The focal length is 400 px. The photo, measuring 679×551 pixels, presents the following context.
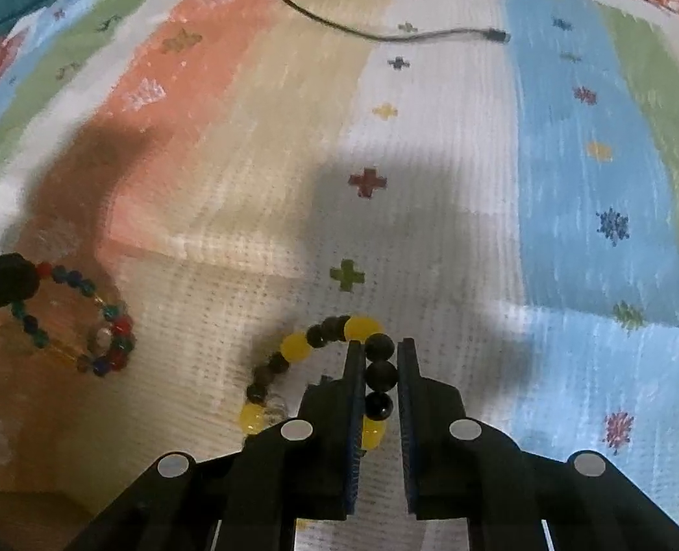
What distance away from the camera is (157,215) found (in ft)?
0.688

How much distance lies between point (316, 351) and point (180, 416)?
7.2cm

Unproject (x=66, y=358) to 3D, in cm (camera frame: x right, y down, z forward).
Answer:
(-15.1, 4.6, 17.9)

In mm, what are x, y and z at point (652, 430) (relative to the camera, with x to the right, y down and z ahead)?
(150, 79, 140)

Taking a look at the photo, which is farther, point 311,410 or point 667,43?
point 667,43

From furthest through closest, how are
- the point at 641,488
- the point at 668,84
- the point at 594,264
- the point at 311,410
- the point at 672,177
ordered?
the point at 668,84 > the point at 672,177 > the point at 594,264 > the point at 641,488 > the point at 311,410

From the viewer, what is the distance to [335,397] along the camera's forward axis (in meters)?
0.092

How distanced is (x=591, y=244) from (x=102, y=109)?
1.143ft

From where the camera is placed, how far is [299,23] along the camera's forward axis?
0.277 meters

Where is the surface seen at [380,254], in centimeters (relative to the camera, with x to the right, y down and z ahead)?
(1.9, -1.0, 18.9)

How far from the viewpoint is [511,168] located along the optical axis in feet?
0.673

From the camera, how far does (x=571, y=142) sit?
211 mm

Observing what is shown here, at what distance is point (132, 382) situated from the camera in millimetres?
175

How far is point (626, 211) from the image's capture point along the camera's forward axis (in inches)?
7.41

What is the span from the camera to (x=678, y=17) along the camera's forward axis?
0.305 m

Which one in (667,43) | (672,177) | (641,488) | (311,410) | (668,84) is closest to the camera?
(311,410)

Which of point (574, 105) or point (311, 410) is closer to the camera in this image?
point (311, 410)

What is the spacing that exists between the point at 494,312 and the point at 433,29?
9.14 inches

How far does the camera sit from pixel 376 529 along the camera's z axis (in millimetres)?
140

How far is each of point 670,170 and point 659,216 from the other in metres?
0.054

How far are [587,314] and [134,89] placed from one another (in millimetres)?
340

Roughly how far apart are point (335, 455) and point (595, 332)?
0.150m

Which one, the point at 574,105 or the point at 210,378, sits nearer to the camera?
the point at 210,378
